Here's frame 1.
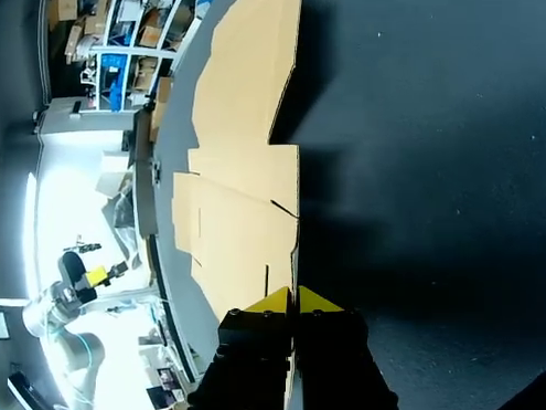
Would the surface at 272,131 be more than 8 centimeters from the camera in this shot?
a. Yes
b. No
a.
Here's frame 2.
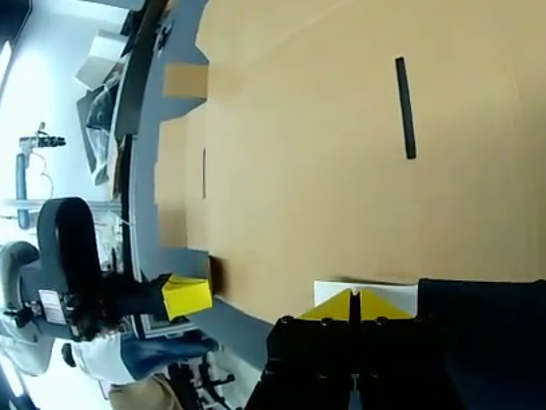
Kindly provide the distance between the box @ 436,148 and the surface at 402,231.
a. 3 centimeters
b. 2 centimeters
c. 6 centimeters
a.
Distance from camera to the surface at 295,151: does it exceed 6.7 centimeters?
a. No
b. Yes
b.
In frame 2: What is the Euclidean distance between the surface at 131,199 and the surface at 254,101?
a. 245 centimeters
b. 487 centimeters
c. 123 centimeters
c.
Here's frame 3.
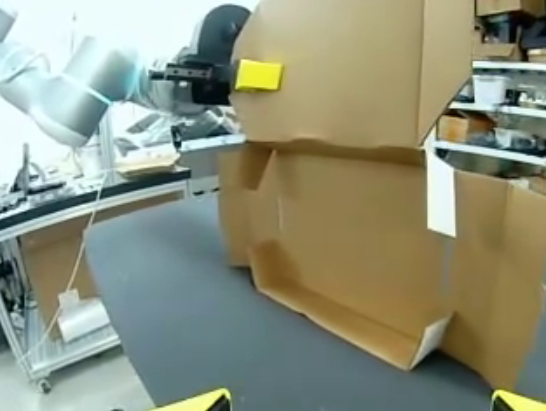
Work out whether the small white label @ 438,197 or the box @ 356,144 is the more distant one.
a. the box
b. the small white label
a.
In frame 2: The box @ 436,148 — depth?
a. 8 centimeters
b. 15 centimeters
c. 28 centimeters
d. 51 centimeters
a.
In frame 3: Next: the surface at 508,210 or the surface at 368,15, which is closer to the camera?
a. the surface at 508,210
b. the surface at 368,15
a.
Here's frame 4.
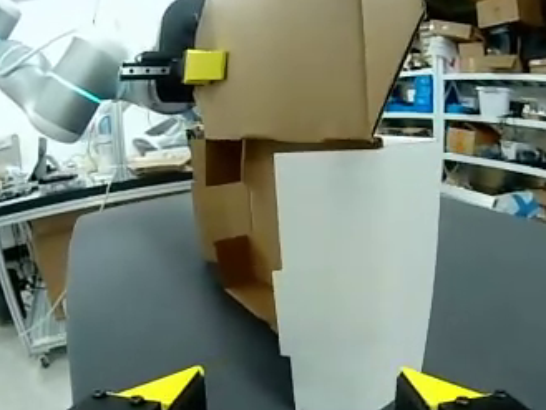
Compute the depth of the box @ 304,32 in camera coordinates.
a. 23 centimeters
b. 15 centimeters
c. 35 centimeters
b.
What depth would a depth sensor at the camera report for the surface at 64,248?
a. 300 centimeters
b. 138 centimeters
b.
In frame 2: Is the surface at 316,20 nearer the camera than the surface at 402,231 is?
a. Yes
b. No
b.
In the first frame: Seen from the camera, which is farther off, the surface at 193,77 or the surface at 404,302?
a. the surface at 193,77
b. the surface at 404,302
a.
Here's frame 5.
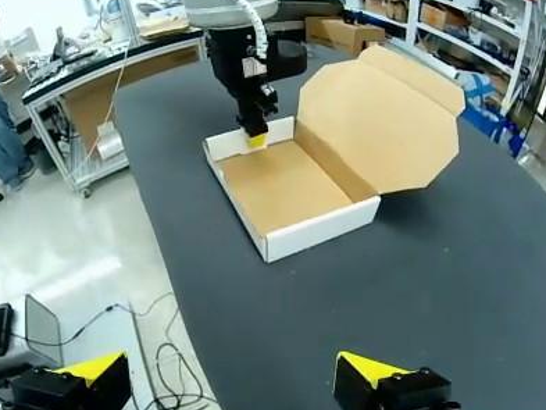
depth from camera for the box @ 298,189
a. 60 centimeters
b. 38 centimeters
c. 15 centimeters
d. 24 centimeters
b.
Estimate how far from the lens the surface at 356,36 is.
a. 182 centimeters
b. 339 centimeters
a.
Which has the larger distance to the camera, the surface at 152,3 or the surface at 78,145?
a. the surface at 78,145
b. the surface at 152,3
b.
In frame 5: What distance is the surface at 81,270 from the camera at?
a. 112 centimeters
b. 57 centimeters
a.
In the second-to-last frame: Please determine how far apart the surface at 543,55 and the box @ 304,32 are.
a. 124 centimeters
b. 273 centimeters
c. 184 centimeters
b.
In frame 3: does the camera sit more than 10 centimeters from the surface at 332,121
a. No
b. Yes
b.
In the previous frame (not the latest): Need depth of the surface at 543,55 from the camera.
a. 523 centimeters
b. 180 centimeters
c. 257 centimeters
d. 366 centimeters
b.
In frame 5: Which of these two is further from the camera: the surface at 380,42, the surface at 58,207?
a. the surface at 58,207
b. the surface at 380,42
b.
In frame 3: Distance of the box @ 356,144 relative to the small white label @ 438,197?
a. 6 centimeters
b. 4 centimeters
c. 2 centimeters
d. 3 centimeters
a.
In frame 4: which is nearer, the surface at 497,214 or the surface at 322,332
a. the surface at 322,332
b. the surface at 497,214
a.
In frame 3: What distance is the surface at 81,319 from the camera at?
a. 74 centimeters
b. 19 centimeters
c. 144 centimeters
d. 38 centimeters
c.
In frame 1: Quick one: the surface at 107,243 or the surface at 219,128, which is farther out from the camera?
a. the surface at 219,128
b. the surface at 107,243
b.
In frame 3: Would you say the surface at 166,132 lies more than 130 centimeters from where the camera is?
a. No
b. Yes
b.
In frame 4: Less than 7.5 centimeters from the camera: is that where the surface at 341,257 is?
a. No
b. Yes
a.
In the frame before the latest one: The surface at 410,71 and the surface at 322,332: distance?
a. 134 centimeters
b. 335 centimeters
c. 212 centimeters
b.
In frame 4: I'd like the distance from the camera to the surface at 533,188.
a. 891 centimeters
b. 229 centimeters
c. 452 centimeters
b.
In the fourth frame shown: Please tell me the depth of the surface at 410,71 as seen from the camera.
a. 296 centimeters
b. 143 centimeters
a.
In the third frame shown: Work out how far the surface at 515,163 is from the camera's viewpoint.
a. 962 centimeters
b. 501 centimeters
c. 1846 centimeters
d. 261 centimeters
d.
